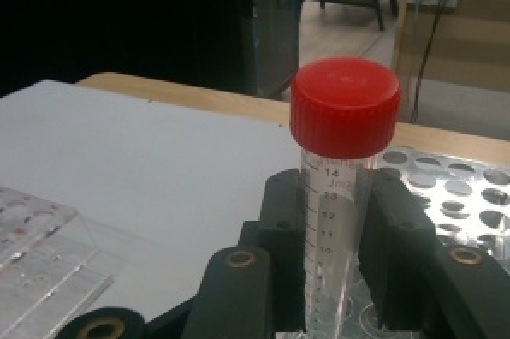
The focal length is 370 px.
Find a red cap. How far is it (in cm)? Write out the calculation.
Pixel: (346, 89)
Endpoints: (291, 108), (396, 108)
Apparent size = 396 - 291 = 105 px
Real size: about 1.7 cm
Depth = focal length * real size / apparent size = 370 * 1.7 / 105 = 6.0 cm
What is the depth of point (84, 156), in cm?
41.0
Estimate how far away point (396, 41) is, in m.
1.442
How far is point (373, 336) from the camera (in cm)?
16.6
